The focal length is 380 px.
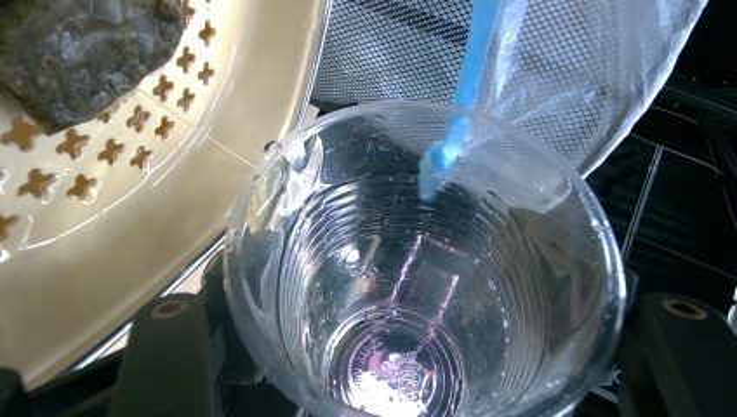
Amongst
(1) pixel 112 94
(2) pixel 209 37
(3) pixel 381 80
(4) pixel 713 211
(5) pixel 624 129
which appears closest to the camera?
(1) pixel 112 94

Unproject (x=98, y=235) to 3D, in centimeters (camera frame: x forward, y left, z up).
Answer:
(10.0, 7.2, -0.7)

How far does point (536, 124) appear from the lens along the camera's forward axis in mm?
224

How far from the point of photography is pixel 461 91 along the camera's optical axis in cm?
22.1

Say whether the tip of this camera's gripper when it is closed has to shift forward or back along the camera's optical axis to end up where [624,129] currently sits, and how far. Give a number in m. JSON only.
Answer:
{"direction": "forward", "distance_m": 0.096}

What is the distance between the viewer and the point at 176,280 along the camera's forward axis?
0.096 meters

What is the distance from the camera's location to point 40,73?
0.070m

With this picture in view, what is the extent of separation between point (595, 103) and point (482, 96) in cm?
6.2

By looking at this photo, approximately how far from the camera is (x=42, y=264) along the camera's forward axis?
0.293 feet

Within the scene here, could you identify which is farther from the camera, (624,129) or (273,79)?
(624,129)

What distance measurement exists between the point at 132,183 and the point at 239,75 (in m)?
0.048

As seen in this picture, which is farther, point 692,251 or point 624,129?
point 692,251

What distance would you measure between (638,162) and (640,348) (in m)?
1.754

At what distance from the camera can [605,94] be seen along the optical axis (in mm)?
207

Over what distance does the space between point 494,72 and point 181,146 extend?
17.4 cm

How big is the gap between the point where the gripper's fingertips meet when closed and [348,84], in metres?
0.203

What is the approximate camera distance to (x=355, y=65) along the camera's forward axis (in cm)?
26.4

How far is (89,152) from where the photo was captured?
3.56 inches

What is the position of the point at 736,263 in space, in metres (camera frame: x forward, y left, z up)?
(1.431, -1.408, -0.205)

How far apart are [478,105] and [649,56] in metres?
0.088

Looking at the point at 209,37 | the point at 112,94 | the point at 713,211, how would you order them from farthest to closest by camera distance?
the point at 713,211 → the point at 209,37 → the point at 112,94

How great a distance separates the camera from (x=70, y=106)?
0.250 ft

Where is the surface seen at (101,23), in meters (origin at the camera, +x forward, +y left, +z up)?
(0.077, 0.055, 0.038)

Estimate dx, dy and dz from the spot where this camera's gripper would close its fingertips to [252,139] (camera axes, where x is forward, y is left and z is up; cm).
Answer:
(1.9, 4.9, 3.2)

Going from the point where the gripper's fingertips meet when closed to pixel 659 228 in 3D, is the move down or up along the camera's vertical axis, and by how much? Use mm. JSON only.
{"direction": "down", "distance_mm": 66}

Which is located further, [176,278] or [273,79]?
[273,79]
